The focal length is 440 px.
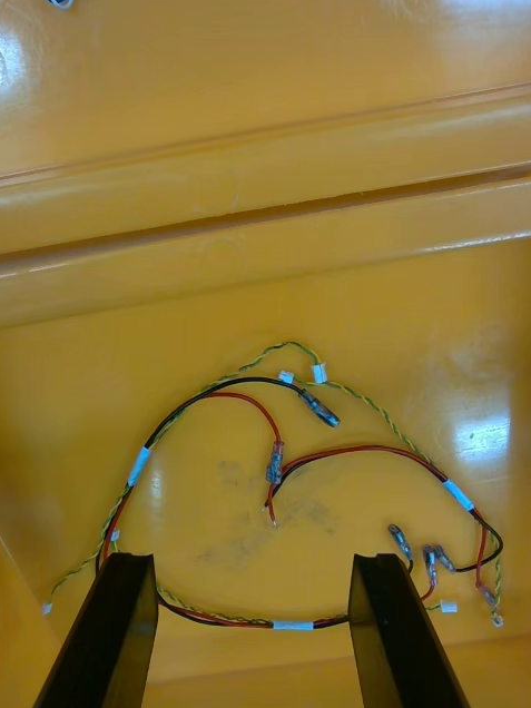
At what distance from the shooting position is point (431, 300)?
18.4cm

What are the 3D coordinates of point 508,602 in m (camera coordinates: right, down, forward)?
(0.146, 0.150, 0.265)

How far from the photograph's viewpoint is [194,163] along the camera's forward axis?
0.100m

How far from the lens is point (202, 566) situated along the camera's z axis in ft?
0.785

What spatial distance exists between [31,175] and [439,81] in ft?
0.483

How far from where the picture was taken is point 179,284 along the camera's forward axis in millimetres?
111

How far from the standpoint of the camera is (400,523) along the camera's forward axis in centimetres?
23.4

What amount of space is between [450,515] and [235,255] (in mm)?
197

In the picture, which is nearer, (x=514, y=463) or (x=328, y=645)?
(x=514, y=463)

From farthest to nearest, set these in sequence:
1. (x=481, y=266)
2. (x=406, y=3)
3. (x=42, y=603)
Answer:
(x=42, y=603), (x=481, y=266), (x=406, y=3)

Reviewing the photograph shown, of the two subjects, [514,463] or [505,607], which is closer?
[514,463]

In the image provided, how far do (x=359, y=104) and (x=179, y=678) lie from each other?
0.337 meters

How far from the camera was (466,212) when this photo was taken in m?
0.107

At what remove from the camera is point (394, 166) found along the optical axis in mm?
102

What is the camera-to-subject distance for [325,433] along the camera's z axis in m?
0.208

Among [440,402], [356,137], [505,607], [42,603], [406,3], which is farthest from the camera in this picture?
[505,607]

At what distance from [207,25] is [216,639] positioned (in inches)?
12.18

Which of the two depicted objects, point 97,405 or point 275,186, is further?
point 97,405

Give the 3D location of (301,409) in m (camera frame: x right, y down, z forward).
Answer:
(0.016, 0.025, 0.201)

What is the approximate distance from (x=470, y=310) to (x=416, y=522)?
0.388 feet

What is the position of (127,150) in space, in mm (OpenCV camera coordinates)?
(-49, -72, 154)

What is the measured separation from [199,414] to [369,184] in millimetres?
130

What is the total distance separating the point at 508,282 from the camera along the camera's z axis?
18.2 cm
